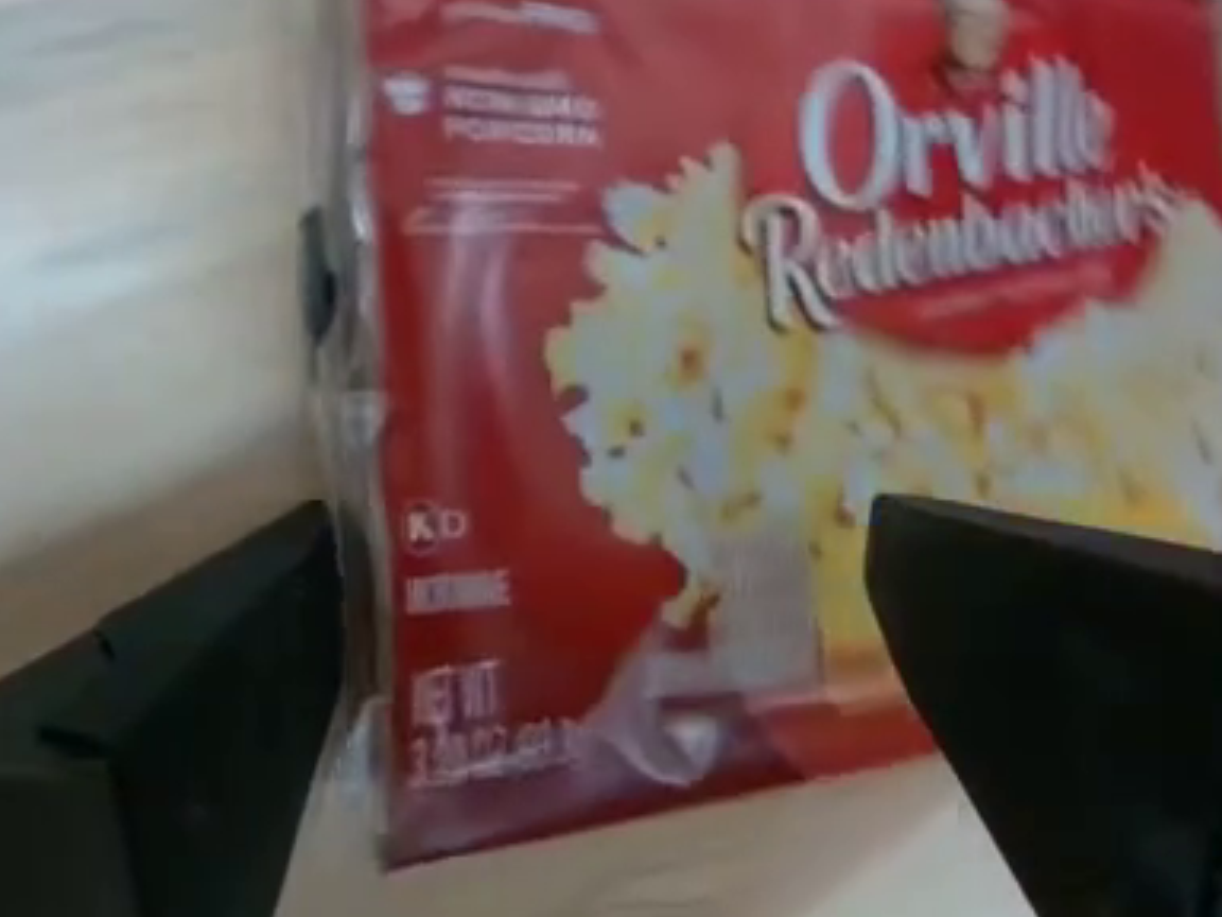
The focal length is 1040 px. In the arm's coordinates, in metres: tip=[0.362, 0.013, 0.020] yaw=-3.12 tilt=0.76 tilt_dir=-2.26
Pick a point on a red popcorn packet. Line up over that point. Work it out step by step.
Red popcorn packet: at (822, 214)
Going straight down, the gripper lands at: (604, 550)
Error right in the picture ≈ 0.023 m
Error up in the picture ≈ 0.038 m
Picture right, in the arm's axes = (cos(yaw), sin(yaw)) = (cos(-3.12), sin(-3.12)) = (-1.000, -0.022)
Picture up, in the arm's axes = (-sin(yaw), cos(yaw)) = (0.022, -1.000)
Move = error right × picture right + error up × picture up = 0.023 × (-1.000, -0.022) + 0.038 × (0.022, -1.000) = (-0.022, -0.039) m
New position = tip + move = (0.362, 0.013) + (-0.022, -0.039) = (0.340, -0.026) m
Distance to move = √((-0.022)² + (-0.039)²) = 0.045 m
Lined up before moving (within 0.02 m)? 0.045 ≥ 0.02, so no
